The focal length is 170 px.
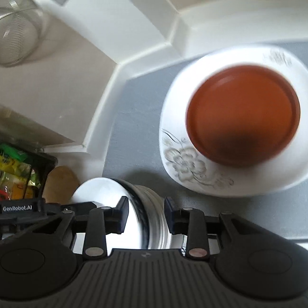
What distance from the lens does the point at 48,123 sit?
10.61 inches

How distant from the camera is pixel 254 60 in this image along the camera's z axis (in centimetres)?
18.9

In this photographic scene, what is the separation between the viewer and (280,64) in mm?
160

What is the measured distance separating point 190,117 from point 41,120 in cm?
24.7

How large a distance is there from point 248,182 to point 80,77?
34.2 centimetres

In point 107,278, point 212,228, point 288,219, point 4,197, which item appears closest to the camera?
point 107,278

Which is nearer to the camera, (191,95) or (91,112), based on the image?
(191,95)

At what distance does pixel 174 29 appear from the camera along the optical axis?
12.31 inches

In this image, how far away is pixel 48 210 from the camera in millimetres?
151

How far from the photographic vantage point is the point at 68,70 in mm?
289

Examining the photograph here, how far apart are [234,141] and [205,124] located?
0.05 metres

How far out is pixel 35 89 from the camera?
0.24 meters

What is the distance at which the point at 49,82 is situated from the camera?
26.2cm

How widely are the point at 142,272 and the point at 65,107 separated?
0.32 m

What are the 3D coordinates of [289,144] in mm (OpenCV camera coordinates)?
(136, -10, 139)

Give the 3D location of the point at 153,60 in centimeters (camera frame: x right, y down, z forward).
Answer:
(0.1, -20.0, 33.9)

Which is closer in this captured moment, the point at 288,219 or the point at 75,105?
the point at 288,219
